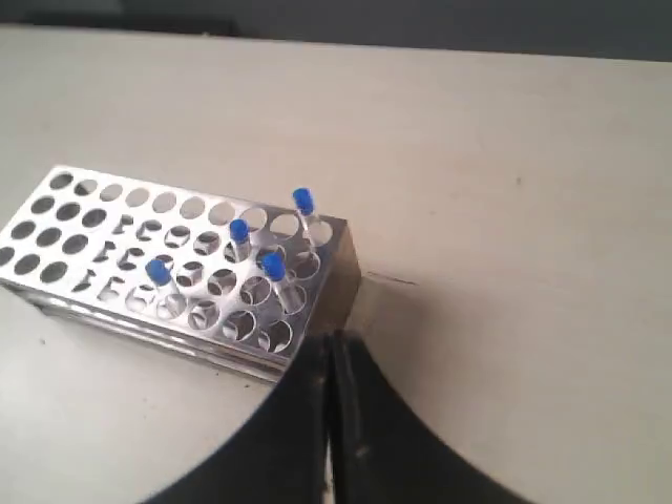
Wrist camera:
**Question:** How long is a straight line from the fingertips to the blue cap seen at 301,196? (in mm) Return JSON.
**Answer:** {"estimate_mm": 238}

